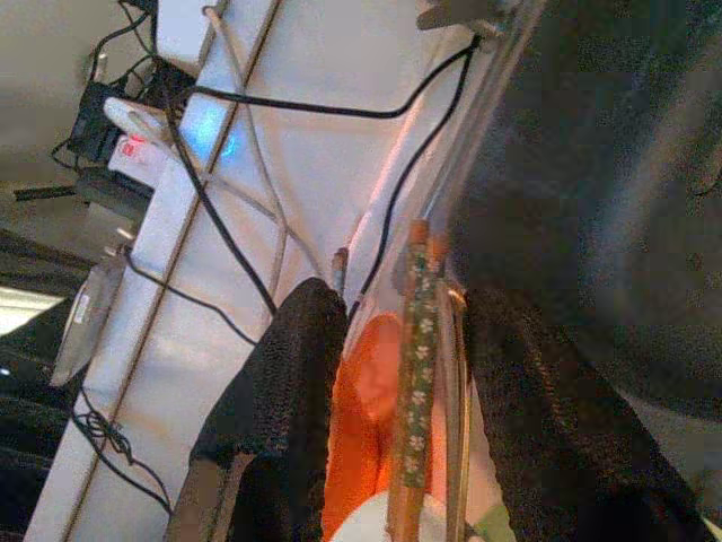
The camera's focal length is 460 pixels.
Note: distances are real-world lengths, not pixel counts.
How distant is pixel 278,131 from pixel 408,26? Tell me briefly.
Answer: Close to 0.165 m.
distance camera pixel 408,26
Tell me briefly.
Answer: 0.447 m, roughly.
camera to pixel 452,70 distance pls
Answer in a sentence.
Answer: It's about 0.450 m away.
